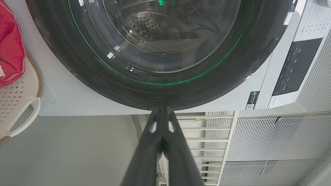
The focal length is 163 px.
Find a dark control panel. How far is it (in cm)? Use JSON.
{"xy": [297, 66], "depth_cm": 38.4}
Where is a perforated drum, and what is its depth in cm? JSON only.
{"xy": [148, 28], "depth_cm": 36.7}
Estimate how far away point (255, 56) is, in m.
0.32
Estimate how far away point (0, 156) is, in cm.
40.2
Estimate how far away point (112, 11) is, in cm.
35.1
